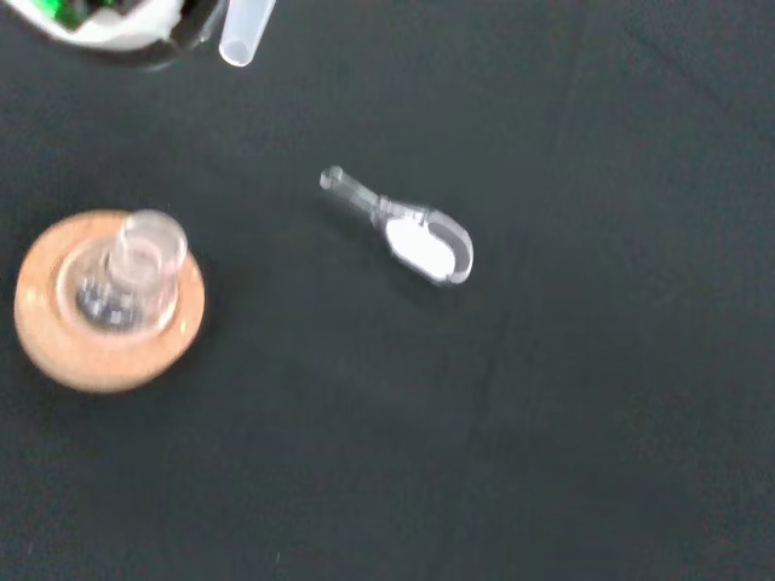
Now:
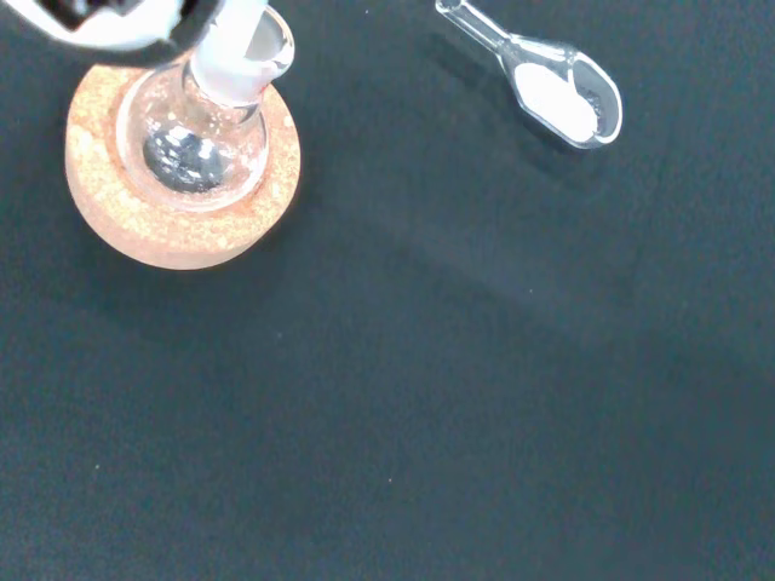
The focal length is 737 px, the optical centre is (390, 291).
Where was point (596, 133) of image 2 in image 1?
[453, 271]
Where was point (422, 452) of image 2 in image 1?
[305, 535]
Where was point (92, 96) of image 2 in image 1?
[39, 262]
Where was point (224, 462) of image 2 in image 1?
[136, 547]
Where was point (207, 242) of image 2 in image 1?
[126, 367]
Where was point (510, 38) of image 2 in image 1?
[381, 201]
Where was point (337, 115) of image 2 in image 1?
[239, 262]
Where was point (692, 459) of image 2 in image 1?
[540, 537]
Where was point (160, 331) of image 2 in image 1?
[87, 439]
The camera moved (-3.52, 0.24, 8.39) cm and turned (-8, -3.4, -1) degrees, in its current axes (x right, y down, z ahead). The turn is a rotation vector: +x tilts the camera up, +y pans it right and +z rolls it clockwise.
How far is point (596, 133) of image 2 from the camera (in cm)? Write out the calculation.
Match in image 1: (453, 271)
Lens distortion: small
With the camera's turn undone = (453, 271) rotated by (8, 3.4, 1) degrees = (500, 168)
Shift in x = 500 - 596 = -96 px
Pixels from centre = 500 - 390 = 110 px
Depth = (focal length · move right - pixels from centre · move ahead) / shift = (737 · (-3.52) - 110 · 8.39) / (-96) = (-2594.24 - 922.9) / (-96) = -3517.14 / (-96) = 36.6 cm
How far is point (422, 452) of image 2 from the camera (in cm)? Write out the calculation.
Match in image 1: (305, 535)
Lens distortion: small
With the camera's turn undone = (305, 535) rotated by (8, 3.4, 1) degrees = (348, 423)
Shift in x = 348 - 422 = -74 px
Pixels from centre = 348 - 390 = -42 px
Depth = (focal length · move right - pixels from centre · move ahead) / shift = (737 · (-3.52) - (-42) · 8.39) / (-74) = (-2594.24 - (-352.38)) / (-74) = -2241.86 / (-74) = 30.3 cm
